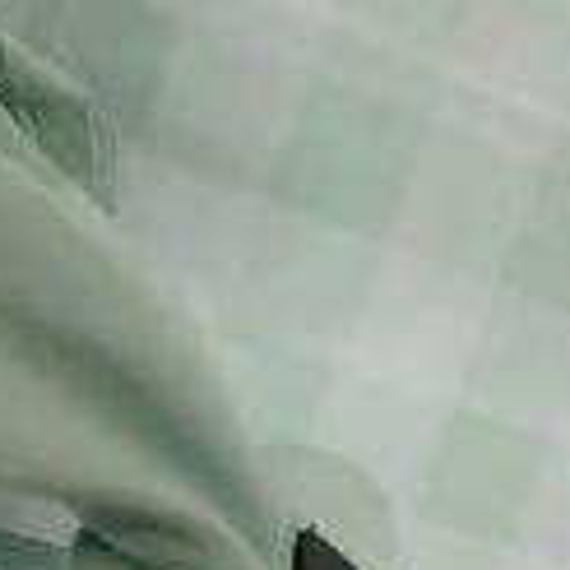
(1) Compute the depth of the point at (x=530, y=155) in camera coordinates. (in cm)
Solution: That's 33.4 cm.
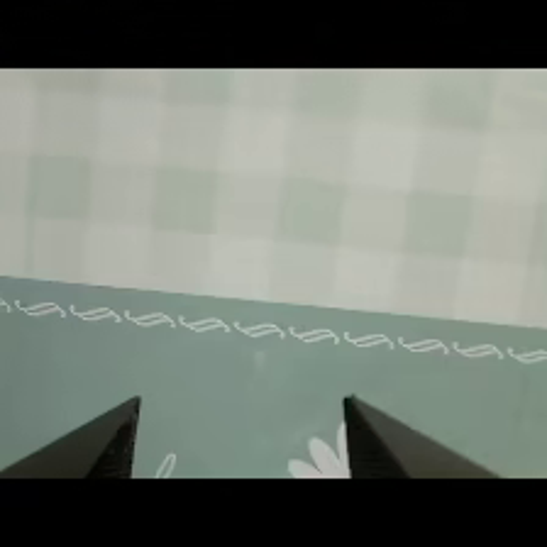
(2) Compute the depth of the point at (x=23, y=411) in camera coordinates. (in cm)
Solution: That's 36.4 cm.
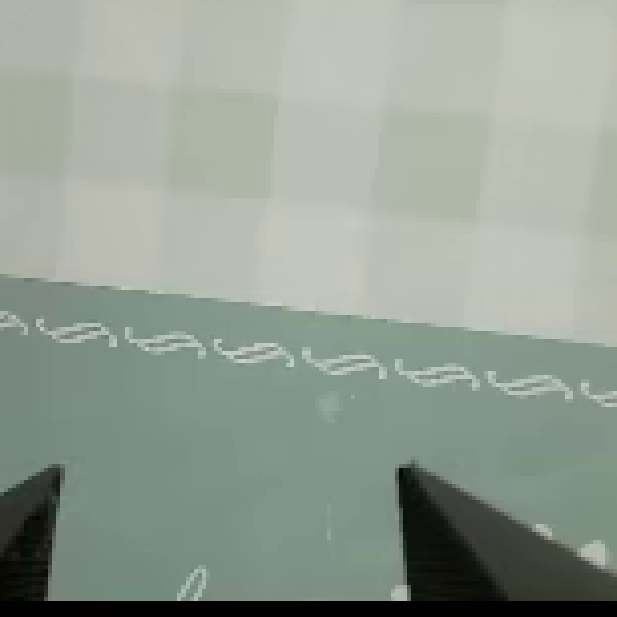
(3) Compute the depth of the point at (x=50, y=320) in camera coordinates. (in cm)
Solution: That's 35.8 cm.
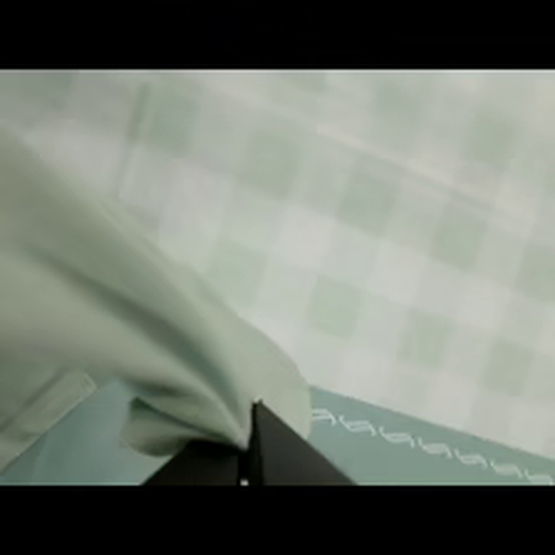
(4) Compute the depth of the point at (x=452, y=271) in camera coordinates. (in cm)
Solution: That's 44.5 cm.
